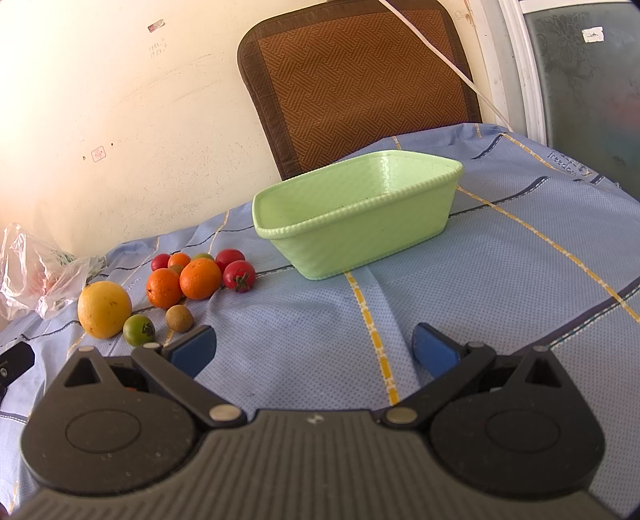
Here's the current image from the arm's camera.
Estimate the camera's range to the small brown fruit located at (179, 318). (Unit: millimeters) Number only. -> 222
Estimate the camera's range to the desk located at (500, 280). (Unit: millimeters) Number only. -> 169
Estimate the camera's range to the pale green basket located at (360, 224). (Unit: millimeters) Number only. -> 209
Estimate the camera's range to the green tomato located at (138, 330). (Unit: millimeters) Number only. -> 213
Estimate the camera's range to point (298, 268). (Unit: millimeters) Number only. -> 237
